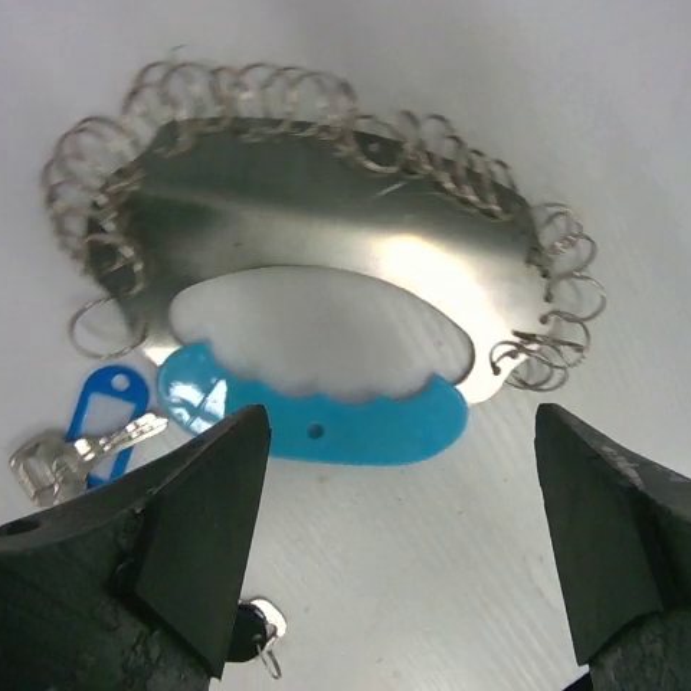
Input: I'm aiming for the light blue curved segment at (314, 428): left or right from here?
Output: Left.
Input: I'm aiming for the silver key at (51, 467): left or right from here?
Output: Left.
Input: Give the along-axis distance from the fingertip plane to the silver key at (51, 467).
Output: 0.013 m.
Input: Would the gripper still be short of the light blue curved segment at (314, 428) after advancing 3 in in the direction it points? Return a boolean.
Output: False
